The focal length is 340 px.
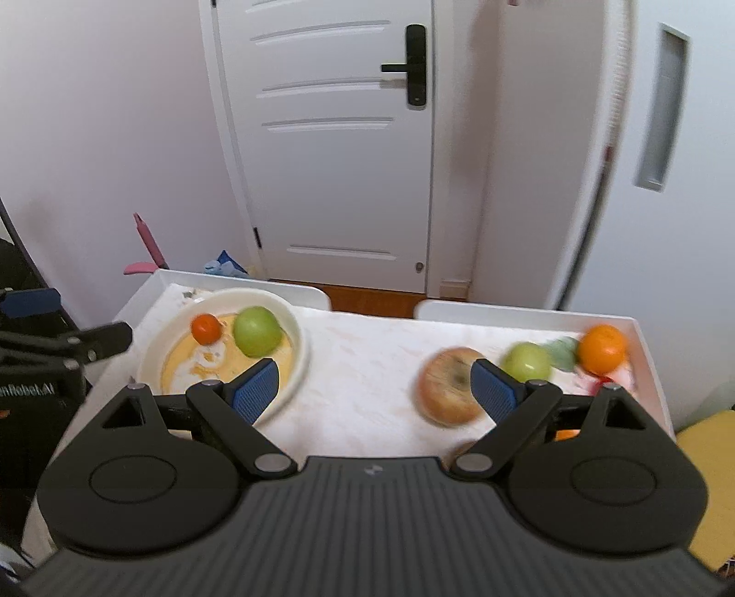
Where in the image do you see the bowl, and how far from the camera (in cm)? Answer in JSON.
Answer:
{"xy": [301, 354], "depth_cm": 32.1}

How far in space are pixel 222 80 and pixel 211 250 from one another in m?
0.669

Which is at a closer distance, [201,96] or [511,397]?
[511,397]

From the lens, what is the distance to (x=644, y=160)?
27.5 cm

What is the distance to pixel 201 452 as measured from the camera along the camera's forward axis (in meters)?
0.055

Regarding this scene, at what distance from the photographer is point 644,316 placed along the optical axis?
0.407 metres

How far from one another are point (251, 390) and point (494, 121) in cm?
112.6

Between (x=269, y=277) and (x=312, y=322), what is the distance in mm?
1314

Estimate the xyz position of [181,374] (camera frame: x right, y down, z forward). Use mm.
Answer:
(-215, 104, 335)

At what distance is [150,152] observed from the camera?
2.752 feet

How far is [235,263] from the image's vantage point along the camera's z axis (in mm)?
1419

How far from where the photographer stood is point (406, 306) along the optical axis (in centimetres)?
146.7

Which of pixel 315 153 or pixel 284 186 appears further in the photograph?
pixel 284 186

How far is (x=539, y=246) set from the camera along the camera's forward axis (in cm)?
48.4

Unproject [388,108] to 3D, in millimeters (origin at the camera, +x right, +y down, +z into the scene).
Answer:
(54, -571, 1025)

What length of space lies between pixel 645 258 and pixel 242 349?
20.11 inches

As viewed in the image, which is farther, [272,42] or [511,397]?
[272,42]

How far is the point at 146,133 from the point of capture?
0.800m
